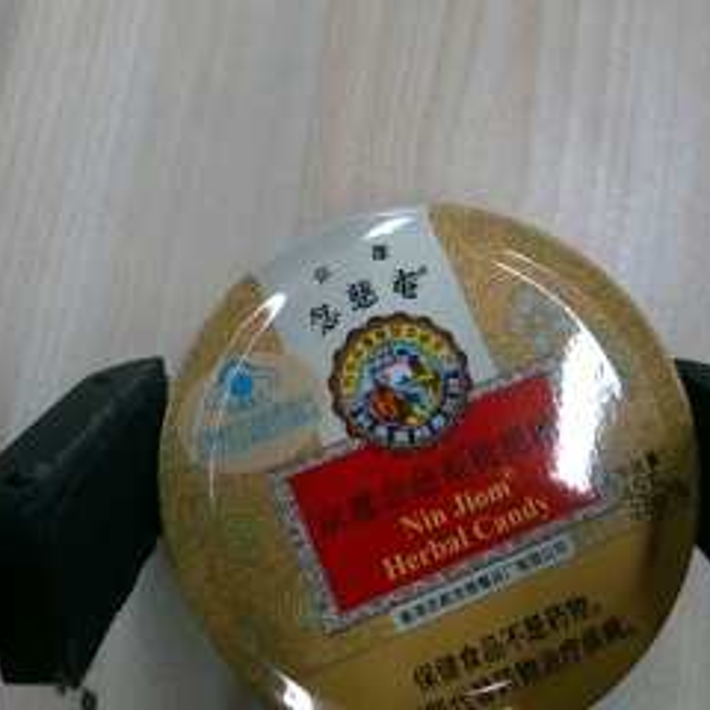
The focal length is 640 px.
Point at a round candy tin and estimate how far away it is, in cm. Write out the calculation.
Location: (430, 457)
Edge pixels: (164, 457), (693, 457)
Apparent size = 693 − 164 = 529 px
Physical size ≈ 6.0 cm
Depth = focal length × physical size ÷ apparent size = 640 × 6.0 ÷ 529 = 7.3 cm
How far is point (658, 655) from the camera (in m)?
0.10
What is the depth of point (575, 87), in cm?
11.8
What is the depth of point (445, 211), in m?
0.08
